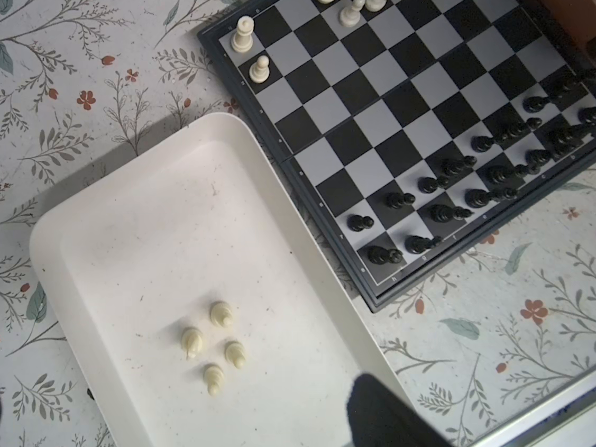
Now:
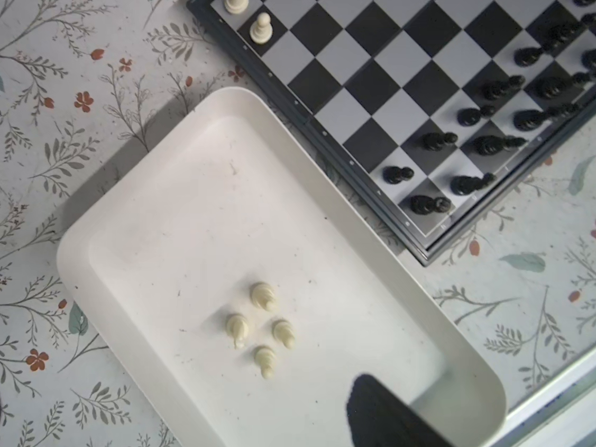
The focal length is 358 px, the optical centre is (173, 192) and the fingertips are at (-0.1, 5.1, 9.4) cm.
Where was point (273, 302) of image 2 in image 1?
[230, 321]
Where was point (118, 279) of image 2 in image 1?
[85, 273]
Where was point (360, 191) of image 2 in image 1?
[326, 233]
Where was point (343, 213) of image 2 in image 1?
[308, 251]
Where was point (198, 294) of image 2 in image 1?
[160, 302]
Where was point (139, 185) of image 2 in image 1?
[123, 187]
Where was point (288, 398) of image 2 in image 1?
[229, 420]
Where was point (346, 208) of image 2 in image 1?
[312, 246]
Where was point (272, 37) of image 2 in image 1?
[268, 79]
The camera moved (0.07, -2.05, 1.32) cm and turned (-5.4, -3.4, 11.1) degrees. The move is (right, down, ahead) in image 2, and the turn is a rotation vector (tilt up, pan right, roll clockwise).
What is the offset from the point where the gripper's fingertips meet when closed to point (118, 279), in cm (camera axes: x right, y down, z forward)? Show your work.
In image 1: (85, 273)
Lens distortion: small
With the camera's turn undone = (85, 273) rotated by (5.4, 3.4, -11.1) degrees = (122, 251)
Parallax in y = 251 - 279 = -28 px
Pixels from centre = 251 - 192 = 59 px
Depth = (focal length * move down - pixels from centre * move ahead) / parallax = (358 * (-2.05) - 59 * 1.32) / (-28) = (-733.9 - 77.88) / (-28) = -811.78 / (-28) = 29.0 cm
Right of the camera ~ -4.5 cm
Down from the camera ~ 6.6 cm
From the fingertips = (right, down, depth) - fingertips = (-4.5, 6.6, 29.0) - (-0.1, 5.1, 9.4) = (-4.4, 1.5, 19.6) cm
Is that point where the fingertips would close? no
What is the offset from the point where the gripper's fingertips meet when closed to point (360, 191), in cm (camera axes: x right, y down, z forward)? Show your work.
In image 1: (326, 233)
Lens distortion: small, but non-square pixels can throw off triangulation
Estimated depth ~ 25.3 cm
Right of the camera = (x - centre x) * depth / focal length = (360 - 173) * 25.3 / 358 = 13.2 cm
Down from the camera = (y - centre y) * depth / focal length = (191 - 192) * 25.3 / 358 = -0.1 cm
From the fingertips = (right, down, depth) - fingertips = (13.2, -0.1, 25.3) - (-0.1, 5.1, 9.4) = (13.3, -5.2, 15.9) cm
Is that point where the fingertips would close? no
